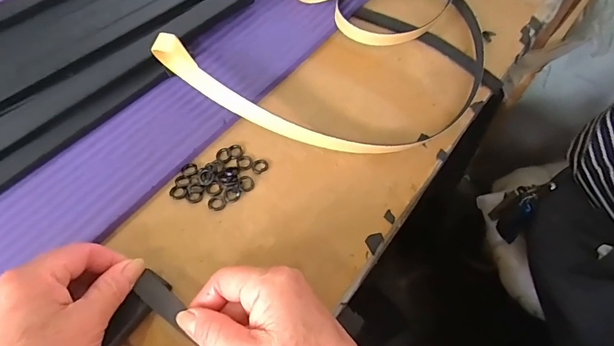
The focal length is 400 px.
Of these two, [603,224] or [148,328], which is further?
[603,224]

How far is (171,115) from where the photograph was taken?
0.342 meters

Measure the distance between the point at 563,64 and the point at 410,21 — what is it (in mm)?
474

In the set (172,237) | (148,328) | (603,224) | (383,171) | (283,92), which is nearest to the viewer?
(148,328)

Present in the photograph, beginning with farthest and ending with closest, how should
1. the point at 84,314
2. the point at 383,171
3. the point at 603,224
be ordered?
the point at 603,224
the point at 383,171
the point at 84,314

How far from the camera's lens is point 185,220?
299 mm

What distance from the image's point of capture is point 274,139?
0.335 metres

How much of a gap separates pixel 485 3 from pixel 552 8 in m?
0.070

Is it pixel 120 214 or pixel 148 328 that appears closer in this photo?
pixel 148 328

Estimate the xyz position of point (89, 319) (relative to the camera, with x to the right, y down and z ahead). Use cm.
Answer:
(-12.0, 8.1, 22.0)

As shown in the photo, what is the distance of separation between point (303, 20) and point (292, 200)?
205 millimetres

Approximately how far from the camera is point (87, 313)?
22.0 cm

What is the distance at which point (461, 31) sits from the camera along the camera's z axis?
405mm

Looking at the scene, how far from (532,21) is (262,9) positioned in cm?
29.3

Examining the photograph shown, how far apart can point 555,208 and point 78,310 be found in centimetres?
56.9

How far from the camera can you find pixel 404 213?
32.7 centimetres

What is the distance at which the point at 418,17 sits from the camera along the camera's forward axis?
0.398m

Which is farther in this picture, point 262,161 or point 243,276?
point 262,161

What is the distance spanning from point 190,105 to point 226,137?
0.045 metres

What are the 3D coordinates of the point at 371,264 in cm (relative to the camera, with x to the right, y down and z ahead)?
(4.9, 6.9, 30.5)

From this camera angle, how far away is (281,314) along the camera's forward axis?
8.33 inches

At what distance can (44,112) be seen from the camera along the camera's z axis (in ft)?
1.129

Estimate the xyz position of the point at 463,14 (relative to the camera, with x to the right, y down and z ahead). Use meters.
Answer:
(0.159, -0.161, 0.406)
